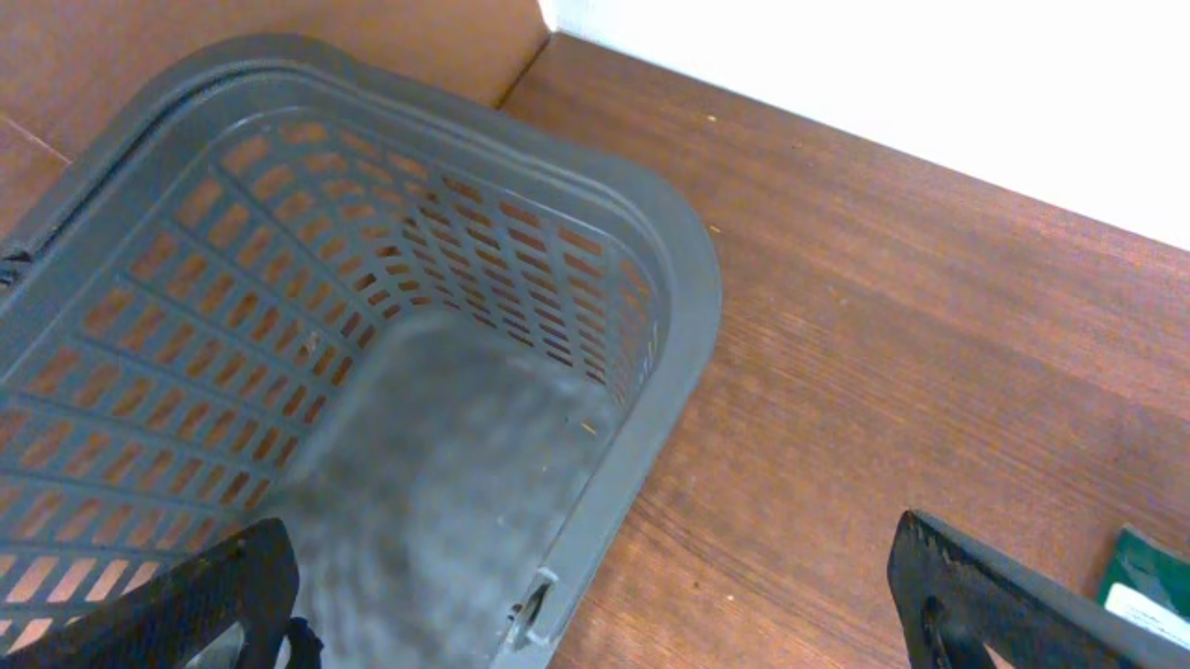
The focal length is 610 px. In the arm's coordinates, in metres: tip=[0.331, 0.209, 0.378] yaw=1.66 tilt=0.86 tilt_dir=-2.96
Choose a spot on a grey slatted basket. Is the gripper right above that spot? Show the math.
Grey slatted basket: pixel (688, 318)
Where the gripper would land: (650, 583)
Gap right in the image ≈ 0.023 m
Gap up in the image ≈ 0.083 m
Image right, in the arm's axes = (cos(yaw), sin(yaw)) = (cos(1.66), sin(1.66)) = (-0.089, 0.996)
Image up, in the arm's axes = (-sin(yaw), cos(yaw)) = (-0.996, -0.089)
Move = gap right × image right + gap up × image up = 0.023 × (-0.089, 0.996) + 0.083 × (-0.996, -0.089) = (-0.085, 0.016) m
New position = tip + move = (0.331, 0.209) + (-0.085, 0.016) = (0.246, 0.225) m
Distance to move = √((-0.085)² + 0.016²) = 0.086 m
Lined up (within 0.02 m)? 0.086 ≥ 0.02, so no
